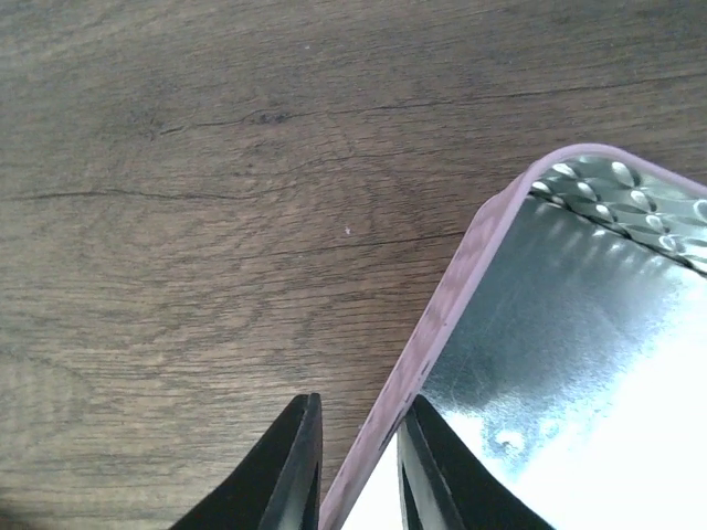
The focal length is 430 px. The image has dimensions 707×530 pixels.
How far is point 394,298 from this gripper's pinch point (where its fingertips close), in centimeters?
4.5

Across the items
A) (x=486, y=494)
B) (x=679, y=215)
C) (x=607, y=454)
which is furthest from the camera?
(x=607, y=454)

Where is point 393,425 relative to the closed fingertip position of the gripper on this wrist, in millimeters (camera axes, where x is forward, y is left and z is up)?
(-13, -6, 4)

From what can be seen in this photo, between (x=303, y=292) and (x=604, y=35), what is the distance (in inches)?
4.67

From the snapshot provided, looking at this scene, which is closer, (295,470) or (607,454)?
(295,470)

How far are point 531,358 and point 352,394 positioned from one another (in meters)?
0.05

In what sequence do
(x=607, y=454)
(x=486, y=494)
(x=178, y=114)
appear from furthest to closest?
(x=178, y=114) > (x=607, y=454) > (x=486, y=494)

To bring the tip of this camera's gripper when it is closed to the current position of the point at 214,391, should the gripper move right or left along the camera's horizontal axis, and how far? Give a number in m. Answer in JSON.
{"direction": "left", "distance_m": 0.045}

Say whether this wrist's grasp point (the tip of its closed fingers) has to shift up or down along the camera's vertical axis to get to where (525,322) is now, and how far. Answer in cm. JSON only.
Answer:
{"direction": "up", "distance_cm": 1.8}

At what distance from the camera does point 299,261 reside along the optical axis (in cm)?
13.5

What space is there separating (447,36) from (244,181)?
0.08 m

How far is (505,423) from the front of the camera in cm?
12.4

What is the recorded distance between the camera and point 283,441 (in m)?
0.07

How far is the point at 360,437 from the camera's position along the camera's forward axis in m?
0.12

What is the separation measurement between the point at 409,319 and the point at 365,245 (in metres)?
0.03

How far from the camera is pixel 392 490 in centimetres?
12.7

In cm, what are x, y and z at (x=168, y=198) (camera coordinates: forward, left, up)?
(14.1, 6.0, 2.2)

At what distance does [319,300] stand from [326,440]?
0.04 m

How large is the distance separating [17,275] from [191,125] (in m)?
0.08

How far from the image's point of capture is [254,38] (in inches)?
5.50

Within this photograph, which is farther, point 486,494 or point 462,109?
point 462,109

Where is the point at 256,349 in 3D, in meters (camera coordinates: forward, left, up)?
(0.136, 0.030, -0.027)

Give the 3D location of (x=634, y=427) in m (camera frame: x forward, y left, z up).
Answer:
(0.119, -0.079, -0.046)

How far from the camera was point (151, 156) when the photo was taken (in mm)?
143

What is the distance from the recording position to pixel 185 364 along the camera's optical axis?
0.14 meters

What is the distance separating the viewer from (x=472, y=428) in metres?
0.12
